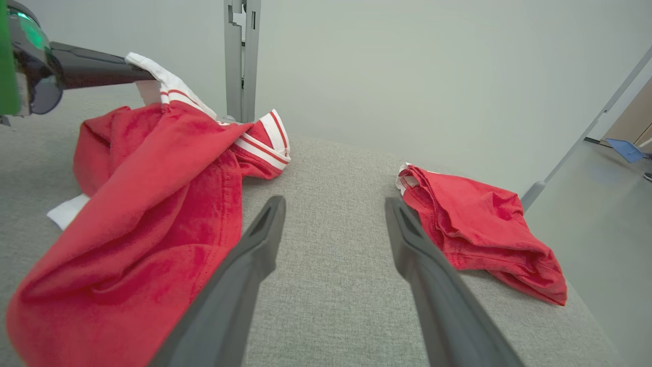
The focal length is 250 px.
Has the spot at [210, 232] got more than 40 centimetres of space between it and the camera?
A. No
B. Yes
A.

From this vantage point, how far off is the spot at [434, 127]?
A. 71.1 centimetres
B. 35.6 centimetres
A.

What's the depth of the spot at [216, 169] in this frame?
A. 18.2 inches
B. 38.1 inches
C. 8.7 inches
C.

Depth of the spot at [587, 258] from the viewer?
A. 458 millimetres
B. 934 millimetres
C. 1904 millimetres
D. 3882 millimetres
B.

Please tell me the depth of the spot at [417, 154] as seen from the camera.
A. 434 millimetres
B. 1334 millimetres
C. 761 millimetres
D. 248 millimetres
C.

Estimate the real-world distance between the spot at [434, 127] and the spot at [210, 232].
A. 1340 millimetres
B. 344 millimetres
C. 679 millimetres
C.

